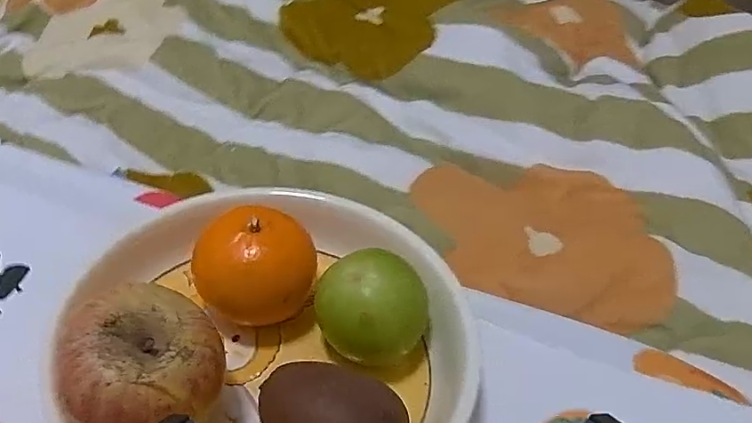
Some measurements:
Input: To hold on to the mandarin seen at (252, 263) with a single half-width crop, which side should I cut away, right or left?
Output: Right
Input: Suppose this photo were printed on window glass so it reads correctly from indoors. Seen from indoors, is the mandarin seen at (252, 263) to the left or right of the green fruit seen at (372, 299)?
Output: Left
